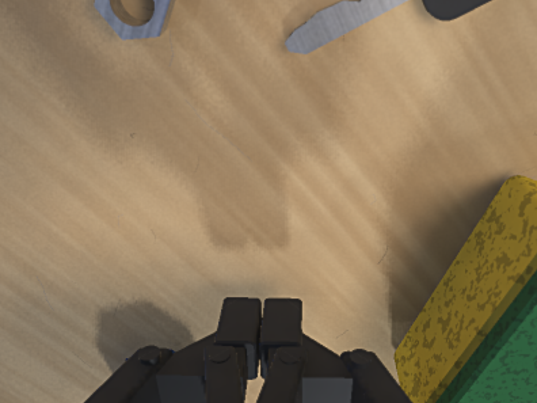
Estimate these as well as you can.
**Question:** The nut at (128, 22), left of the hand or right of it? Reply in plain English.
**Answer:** The side of the gripper that the nut at (128, 22) is on is the left.

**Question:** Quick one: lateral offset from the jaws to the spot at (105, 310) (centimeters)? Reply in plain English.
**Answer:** In the left-right direction, the spot at (105, 310) is displaced from the claw by 4.7cm left.

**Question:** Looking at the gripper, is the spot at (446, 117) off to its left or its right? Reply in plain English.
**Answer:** To grasp the spot at (446, 117), the jaws have to slide right.

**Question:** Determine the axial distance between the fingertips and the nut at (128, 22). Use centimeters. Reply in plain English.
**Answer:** The axial distance from the jaws to the nut at (128, 22) is 0.7cm.

